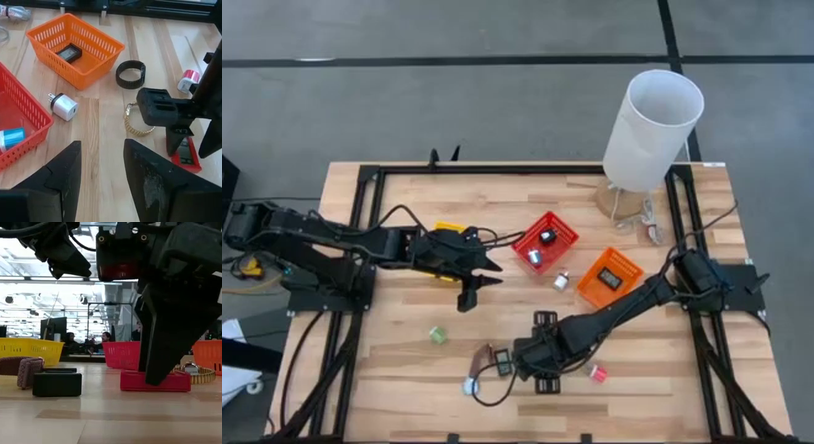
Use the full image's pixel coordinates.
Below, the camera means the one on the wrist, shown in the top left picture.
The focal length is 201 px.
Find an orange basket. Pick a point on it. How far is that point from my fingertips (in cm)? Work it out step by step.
Where the fingertips would meet: pixel (105, 147), depth ≈ 11.0 cm
Orange basket: pixel (100, 40), depth ≈ 38.7 cm
Forward = object depth - fingertip depth = 38.7 - 11.0 = 27.7 cm
Right of the fingertips ≈ 1.7 cm
Down from the fingertips ≈ -16.0 cm
Total distance = √(forward² + right² + down²) = √(27.7² + 1.7² + (-16.0)²) = 32.0 cm
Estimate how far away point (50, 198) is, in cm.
4.6
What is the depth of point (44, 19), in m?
0.49
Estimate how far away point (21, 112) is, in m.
0.33
